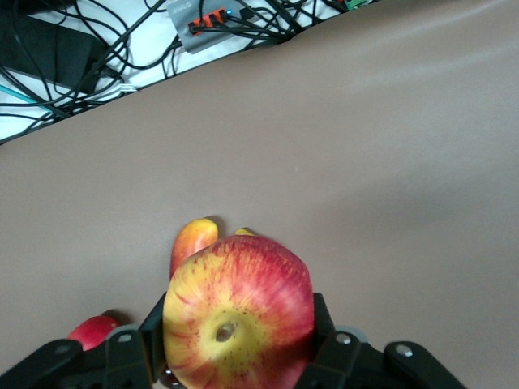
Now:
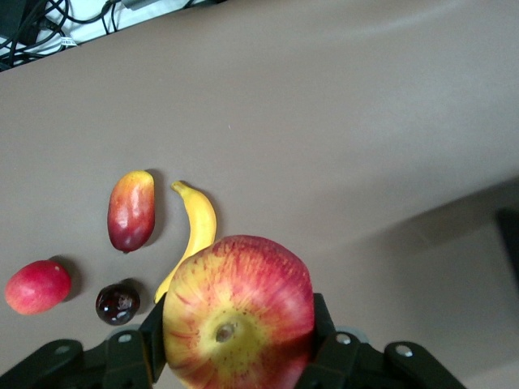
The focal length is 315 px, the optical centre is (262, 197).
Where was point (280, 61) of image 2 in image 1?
[348, 99]
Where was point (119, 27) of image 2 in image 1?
[178, 70]
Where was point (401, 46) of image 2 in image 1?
[479, 78]
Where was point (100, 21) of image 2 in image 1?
[159, 66]
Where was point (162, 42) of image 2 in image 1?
[223, 84]
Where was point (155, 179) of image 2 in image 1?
[219, 227]
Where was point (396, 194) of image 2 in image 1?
[485, 237]
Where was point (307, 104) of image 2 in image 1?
[380, 142]
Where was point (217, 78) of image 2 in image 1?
[282, 118]
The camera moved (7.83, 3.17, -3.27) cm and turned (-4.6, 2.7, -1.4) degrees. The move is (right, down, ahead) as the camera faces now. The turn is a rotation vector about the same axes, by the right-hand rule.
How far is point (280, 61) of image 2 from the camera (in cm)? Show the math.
In image 1: (348, 99)
Lens distortion: small
With the camera's turn undone = (348, 99) rotated by (4.6, -2.7, 1.4) degrees = (337, 74)
Parallax in x = 337 - 280 = 57 px
Pixels from centre = 337 - 262 = 75 px
Depth = (focal length × move right - pixels from centre × move ahead) / parallax = (315 × 7.83 - 75 × (-3.27)) / 57 = (2466.45 - (-245.25)) / 57 = 2711.7 / 57 = 47.6 cm
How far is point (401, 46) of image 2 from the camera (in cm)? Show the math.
In image 1: (479, 78)
Lens distortion: small
With the camera's turn undone = (479, 78) rotated by (4.6, -2.7, 1.4) degrees = (468, 58)
Parallax in x = 468 - 401 = 67 px
Pixels from centre = 468 - 262 = 206 px
Depth = (focal length × move right - pixels from centre × move ahead) / parallax = (315 × 7.83 - 206 × (-3.27)) / 67 = (2466.45 - (-673.62)) / 67 = 3140.07 / 67 = 46.9 cm
